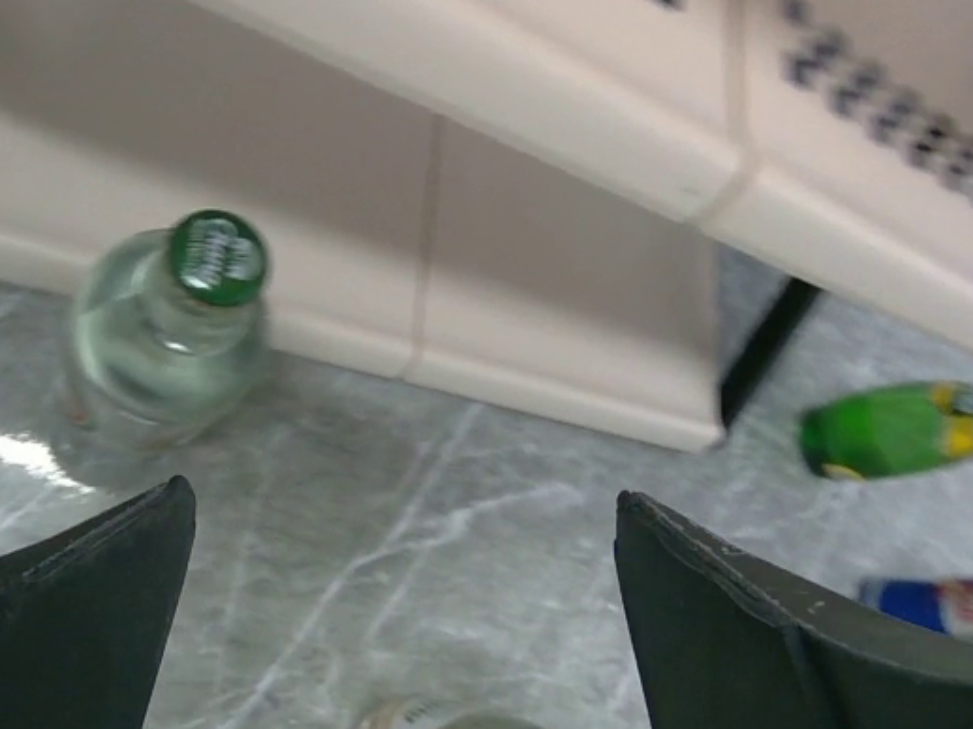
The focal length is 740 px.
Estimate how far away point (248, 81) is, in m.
0.368
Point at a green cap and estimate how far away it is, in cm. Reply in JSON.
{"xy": [215, 250], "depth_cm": 19.1}
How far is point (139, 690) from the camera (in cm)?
12.4
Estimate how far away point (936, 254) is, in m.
0.260
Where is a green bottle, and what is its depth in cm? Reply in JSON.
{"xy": [908, 429], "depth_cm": 50.5}
